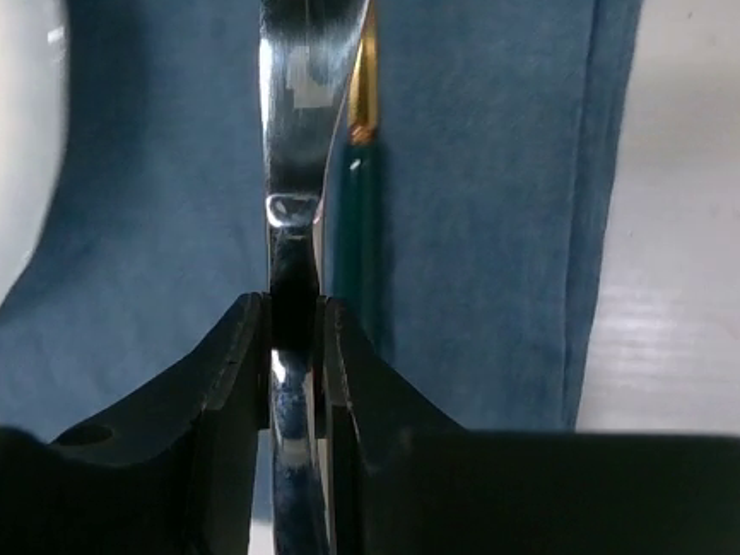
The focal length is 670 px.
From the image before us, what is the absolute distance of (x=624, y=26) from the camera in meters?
0.17

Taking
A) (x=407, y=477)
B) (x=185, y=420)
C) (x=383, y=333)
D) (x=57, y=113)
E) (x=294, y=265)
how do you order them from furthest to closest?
1. (x=383, y=333)
2. (x=57, y=113)
3. (x=294, y=265)
4. (x=185, y=420)
5. (x=407, y=477)

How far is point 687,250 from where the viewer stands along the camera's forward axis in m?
0.20

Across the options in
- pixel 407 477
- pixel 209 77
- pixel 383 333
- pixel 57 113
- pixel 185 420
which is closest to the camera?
pixel 407 477

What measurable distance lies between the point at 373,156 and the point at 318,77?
7.1cm

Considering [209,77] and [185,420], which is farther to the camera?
[209,77]

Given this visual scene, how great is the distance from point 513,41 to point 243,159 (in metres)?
0.08

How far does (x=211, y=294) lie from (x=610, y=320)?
122mm

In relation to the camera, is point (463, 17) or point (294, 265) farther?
point (463, 17)

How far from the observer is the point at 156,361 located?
0.22 meters

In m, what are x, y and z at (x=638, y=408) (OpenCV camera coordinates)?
(0.083, 0.040, 0.217)

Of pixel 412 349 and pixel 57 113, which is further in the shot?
pixel 412 349

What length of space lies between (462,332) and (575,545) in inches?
6.94

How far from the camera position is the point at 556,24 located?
170mm

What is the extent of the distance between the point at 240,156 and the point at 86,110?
0.162 feet

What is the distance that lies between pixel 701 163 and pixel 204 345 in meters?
0.14

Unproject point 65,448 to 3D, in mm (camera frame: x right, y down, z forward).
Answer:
(-31, 18, 68)

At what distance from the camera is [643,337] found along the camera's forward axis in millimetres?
208

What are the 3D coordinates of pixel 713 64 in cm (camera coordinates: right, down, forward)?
(8.9, -5.6, 17.5)

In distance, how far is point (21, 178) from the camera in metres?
0.17

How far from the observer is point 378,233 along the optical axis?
197 mm

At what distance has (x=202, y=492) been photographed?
0.07m

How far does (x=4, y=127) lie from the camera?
0.17 metres
